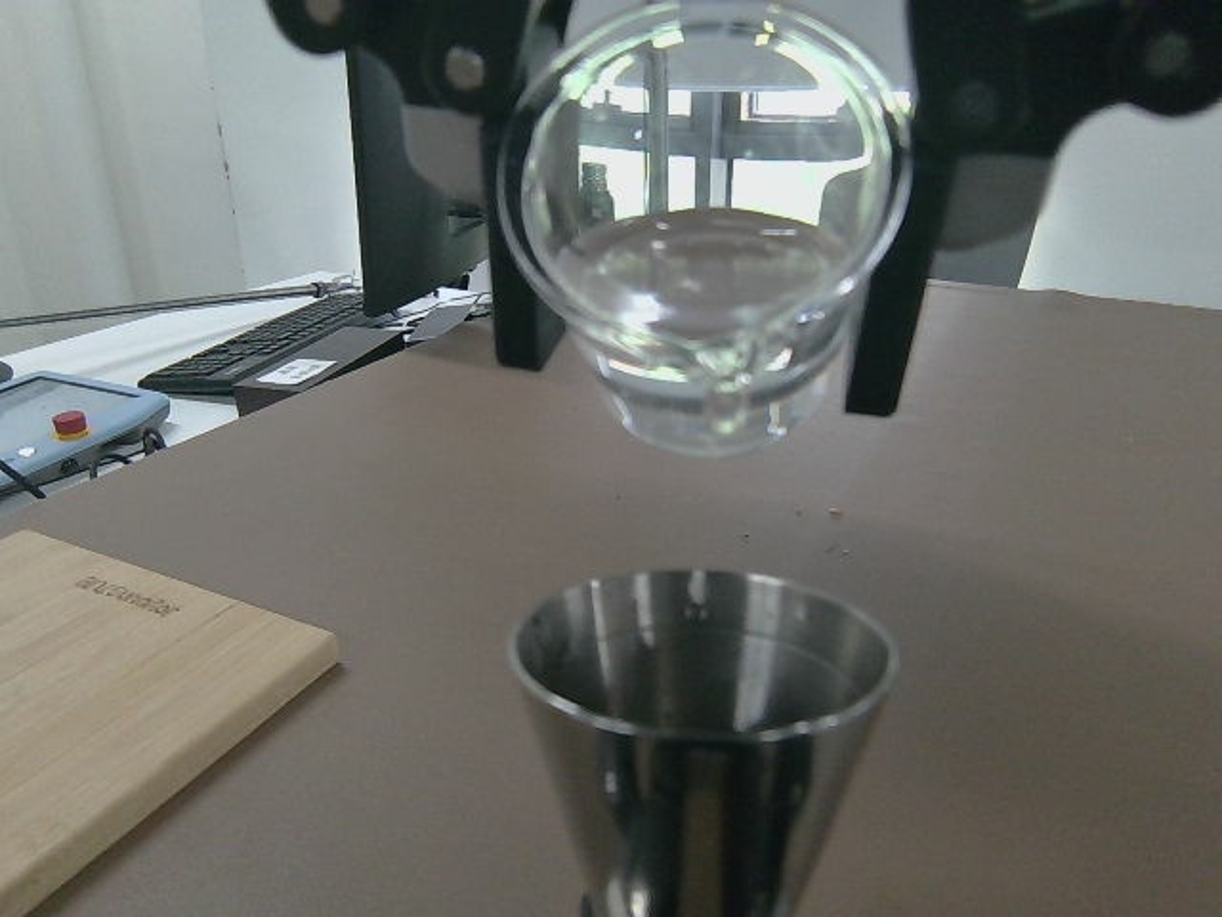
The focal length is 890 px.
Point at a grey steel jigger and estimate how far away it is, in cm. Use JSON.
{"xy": [701, 705], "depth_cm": 12.6}
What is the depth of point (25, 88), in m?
2.198
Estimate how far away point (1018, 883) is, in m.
0.318
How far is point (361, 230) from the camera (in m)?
0.869
